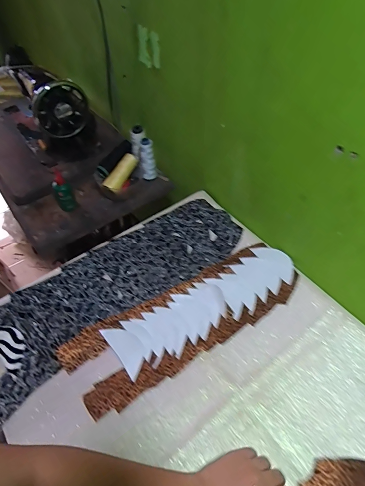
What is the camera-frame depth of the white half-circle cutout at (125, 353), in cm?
59.6
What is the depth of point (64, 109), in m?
0.798
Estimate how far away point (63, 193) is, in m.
0.781
